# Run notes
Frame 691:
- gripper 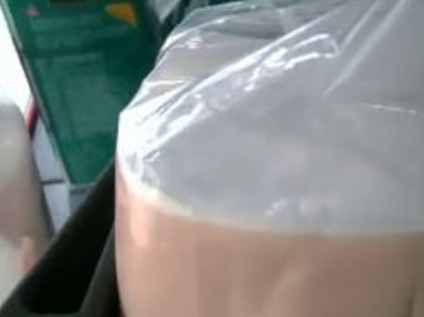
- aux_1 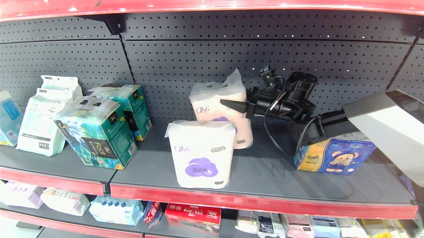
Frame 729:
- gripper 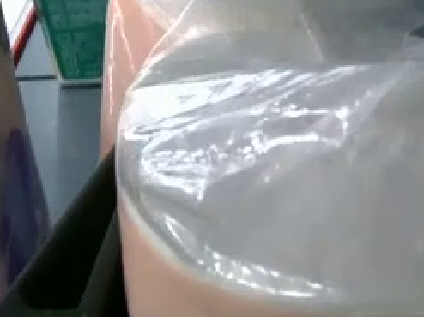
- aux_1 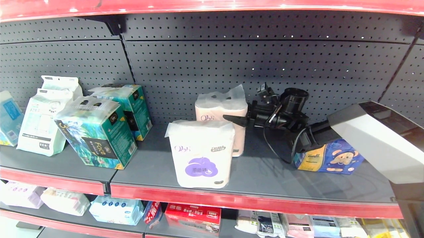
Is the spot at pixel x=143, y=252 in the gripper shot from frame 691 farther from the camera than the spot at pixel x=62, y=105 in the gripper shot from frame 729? no
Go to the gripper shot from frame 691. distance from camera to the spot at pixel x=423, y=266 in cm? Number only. 6.8
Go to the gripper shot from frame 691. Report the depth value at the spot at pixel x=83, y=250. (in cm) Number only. 10.2
